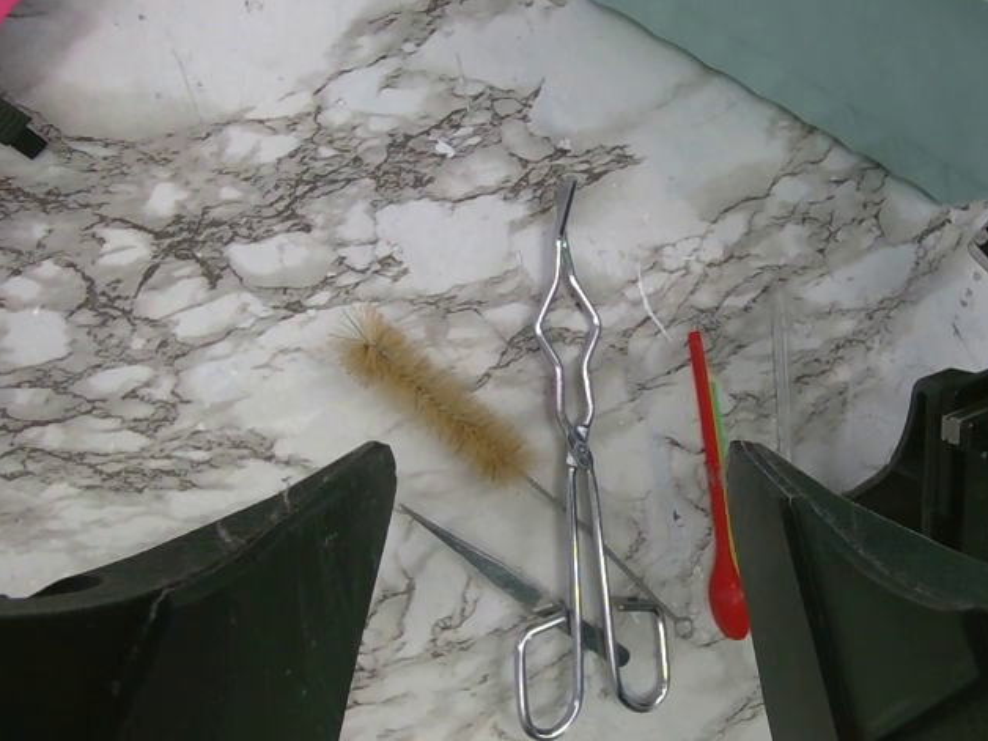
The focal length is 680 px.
Which thirds line would the teal bin located at [971, 81] have to cross the centre of the frame to reach: right or left?
A: left B: right
A: left
If this photo were printed on thin paper and viewed from the printed side, on which side would the teal bin located at [971, 81] be: right or left?
A: right B: left
A: right
